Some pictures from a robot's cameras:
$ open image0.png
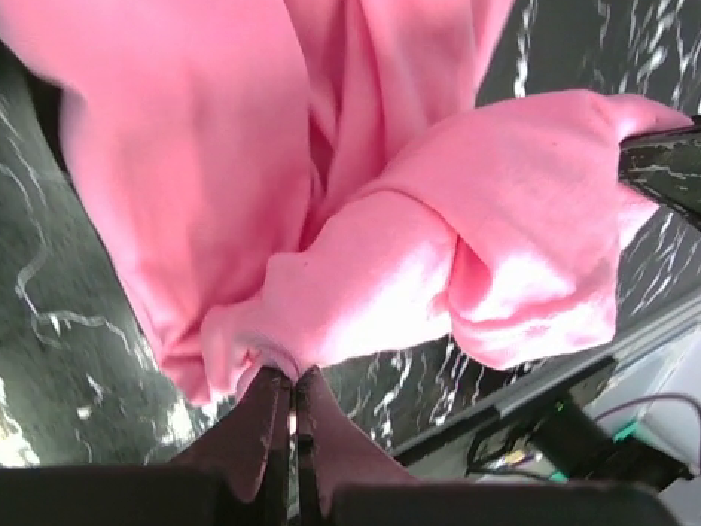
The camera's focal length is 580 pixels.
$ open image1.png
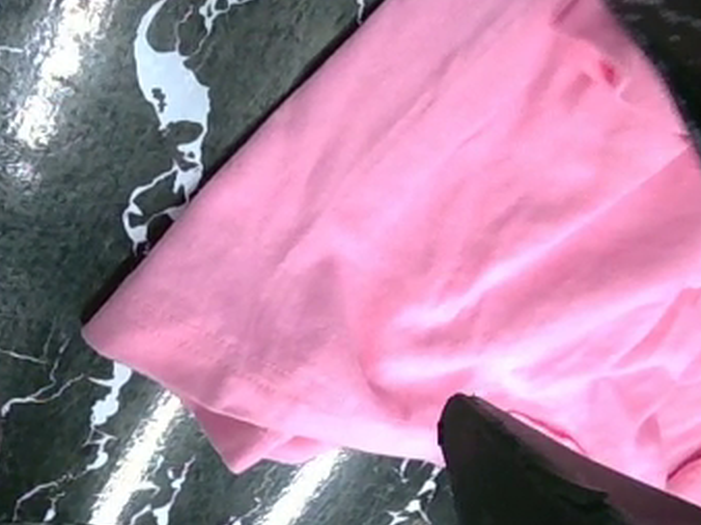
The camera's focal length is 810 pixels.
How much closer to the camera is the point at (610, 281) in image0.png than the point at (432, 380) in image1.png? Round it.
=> 10 cm.
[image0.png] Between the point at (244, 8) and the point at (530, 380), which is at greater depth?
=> The point at (530, 380).
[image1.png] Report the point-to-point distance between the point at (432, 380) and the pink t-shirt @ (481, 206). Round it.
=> 6 cm.
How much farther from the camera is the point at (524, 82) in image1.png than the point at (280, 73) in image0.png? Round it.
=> 4 cm.
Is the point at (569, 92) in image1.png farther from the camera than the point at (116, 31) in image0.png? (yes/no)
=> Yes.
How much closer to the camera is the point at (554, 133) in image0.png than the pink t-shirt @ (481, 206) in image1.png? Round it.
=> 8 cm.
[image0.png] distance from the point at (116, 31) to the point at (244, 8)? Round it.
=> 4 cm.
